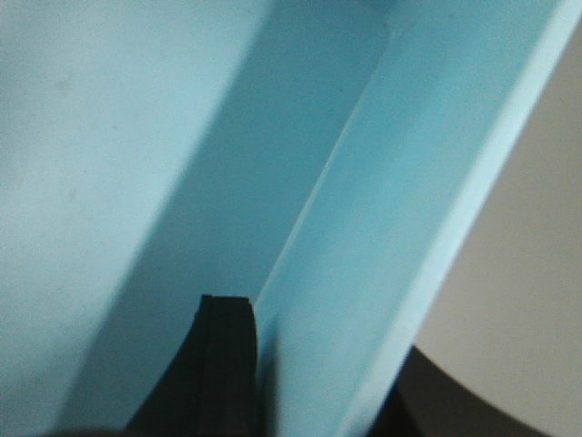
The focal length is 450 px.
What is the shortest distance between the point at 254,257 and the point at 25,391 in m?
0.091

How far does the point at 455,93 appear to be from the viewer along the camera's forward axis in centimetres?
9.3

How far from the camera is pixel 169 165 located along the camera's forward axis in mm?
152

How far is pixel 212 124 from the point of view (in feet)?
0.508

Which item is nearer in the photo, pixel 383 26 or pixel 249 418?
pixel 249 418

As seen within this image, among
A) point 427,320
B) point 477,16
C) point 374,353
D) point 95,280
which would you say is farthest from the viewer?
point 427,320

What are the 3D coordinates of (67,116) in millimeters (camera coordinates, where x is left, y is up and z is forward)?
(72, 28, 148)

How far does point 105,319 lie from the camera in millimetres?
151

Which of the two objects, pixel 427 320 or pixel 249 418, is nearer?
pixel 249 418

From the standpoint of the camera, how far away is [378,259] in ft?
0.273

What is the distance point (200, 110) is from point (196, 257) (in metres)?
0.050

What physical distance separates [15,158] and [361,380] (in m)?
0.140

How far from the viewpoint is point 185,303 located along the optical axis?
0.508 ft

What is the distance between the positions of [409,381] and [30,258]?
5.10 inches

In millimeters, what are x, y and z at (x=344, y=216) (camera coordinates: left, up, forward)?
(-13, -3, 110)

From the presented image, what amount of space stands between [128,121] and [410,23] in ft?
0.322

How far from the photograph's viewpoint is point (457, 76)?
9.7 centimetres

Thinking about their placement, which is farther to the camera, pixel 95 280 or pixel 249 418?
pixel 95 280

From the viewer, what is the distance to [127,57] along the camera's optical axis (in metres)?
0.149

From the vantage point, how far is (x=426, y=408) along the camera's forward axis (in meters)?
0.068

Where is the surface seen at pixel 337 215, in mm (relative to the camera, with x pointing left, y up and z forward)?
(-12, -3, 114)

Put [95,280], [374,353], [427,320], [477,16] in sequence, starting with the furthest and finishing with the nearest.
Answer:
[427,320], [95,280], [477,16], [374,353]

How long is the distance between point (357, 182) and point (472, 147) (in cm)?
4.0
